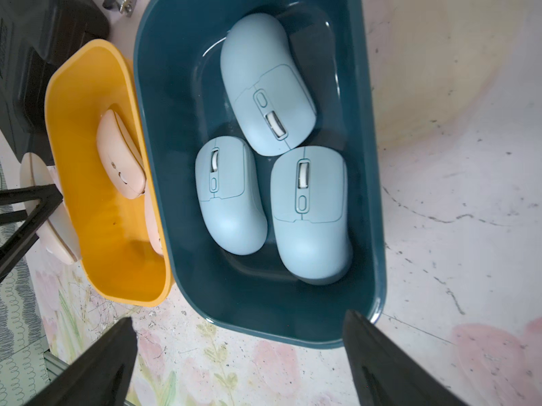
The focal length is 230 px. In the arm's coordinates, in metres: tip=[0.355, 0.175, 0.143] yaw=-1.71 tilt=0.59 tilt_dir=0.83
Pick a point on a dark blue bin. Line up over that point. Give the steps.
Dark blue bin: pixel (245, 292)
Going straight down, the gripper lands at: (298, 253)
Offset right in the picture ≈ -0.052 m
Offset up in the picture ≈ -0.049 m
Picture right, in the arm's axes = (cos(yaw), sin(yaw)) = (cos(-1.71), sin(-1.71)) = (-0.139, -0.990)
Picture up, in the arm's axes = (-sin(yaw), cos(yaw)) = (0.990, -0.139)
Move = offset right · picture right + offset up · picture up = -0.052 · (-0.139, -0.990) + (-0.049) · (0.990, -0.139) = (-0.041, 0.058) m
New position = tip + move = (0.355, 0.175) + (-0.041, 0.058) = (0.314, 0.233) m
Length of the move = √((-0.041)² + 0.058²) = 0.071 m
Lined up before the move (within 0.02 m)? 0.071 ≥ 0.02, so no
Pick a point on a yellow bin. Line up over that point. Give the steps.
Yellow bin: pixel (91, 86)
Going straight down, the gripper lands at: (298, 253)
Offset right in the picture ≈ -0.241 m
Offset up in the picture ≈ 0.146 m
Picture right, in the arm's axes = (cos(yaw), sin(yaw)) = (cos(-1.71), sin(-1.71)) = (-0.139, -0.990)
Picture up, in the arm's axes = (-sin(yaw), cos(yaw)) = (0.990, -0.139)
Move = offset right · picture right + offset up · picture up = -0.241 · (-0.139, -0.990) + 0.146 · (0.990, -0.139) = (0.178, 0.218) m
New position = tip + move = (0.355, 0.175) + (0.178, 0.218) = (0.533, 0.393) m
Length of the move = √(0.178² + 0.218²) = 0.281 m
Lined up before the move (within 0.02 m)? 0.281 ≥ 0.02, so no
